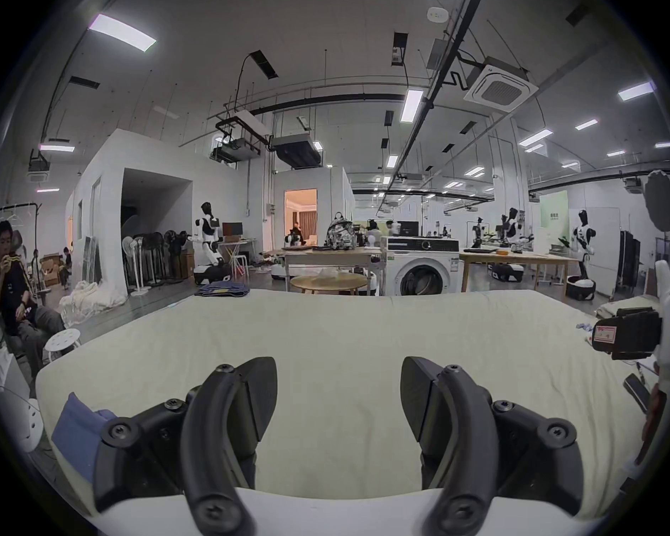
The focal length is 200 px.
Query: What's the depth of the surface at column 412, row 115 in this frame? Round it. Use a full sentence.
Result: In this image, the depth of the surface at column 412, row 115 is roughly 3.25 m.
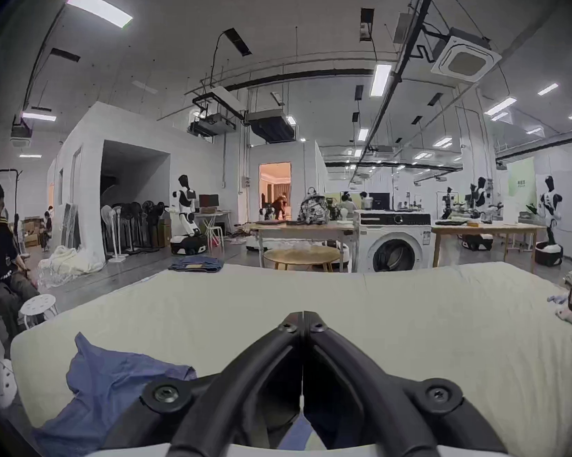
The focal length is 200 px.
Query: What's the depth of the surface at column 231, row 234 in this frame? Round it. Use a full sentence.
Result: In this image, the depth of the surface at column 231, row 234 is roughly 5.84 m.
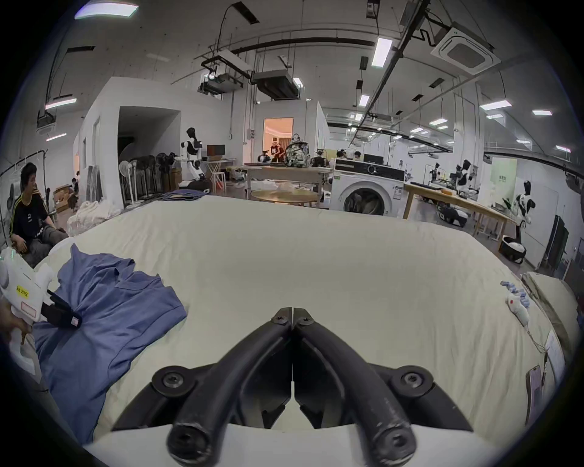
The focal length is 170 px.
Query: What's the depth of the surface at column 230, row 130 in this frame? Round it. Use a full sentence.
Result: In this image, the depth of the surface at column 230, row 130 is roughly 5.28 m.
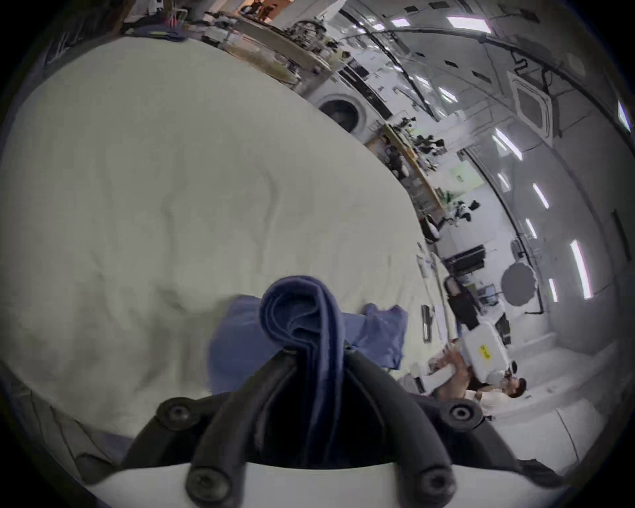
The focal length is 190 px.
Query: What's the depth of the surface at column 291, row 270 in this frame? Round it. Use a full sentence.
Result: In this image, the depth of the surface at column 291, row 270 is roughly 0.33 m.
